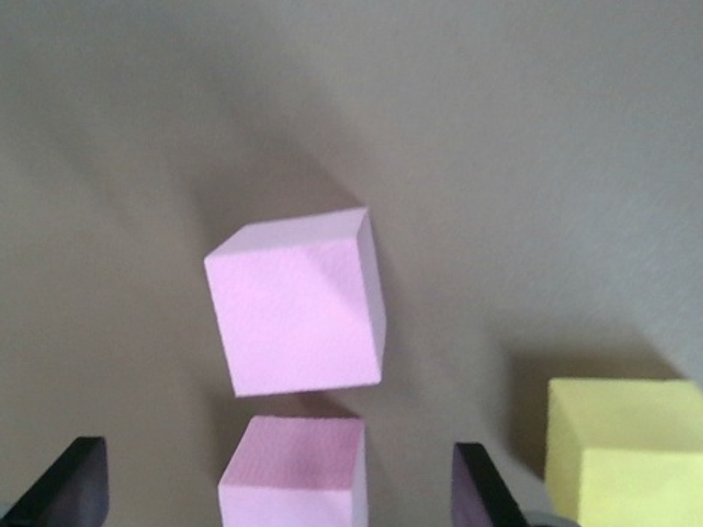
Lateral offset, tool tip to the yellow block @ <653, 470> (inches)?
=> right: 5.5 inches
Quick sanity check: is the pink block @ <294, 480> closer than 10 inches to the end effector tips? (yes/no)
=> yes
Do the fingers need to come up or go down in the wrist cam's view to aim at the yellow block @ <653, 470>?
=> down
